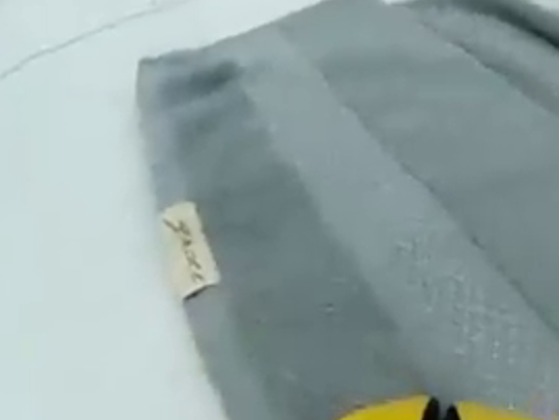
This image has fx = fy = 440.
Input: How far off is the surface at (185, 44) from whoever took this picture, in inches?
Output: 13.9 in
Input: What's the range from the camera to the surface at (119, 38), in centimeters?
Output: 40.7 cm
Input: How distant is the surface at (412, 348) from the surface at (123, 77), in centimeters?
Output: 31.5 cm
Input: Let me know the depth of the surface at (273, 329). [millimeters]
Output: 145 mm
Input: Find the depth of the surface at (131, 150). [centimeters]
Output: 26.9 cm
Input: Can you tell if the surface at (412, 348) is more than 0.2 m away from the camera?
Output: no
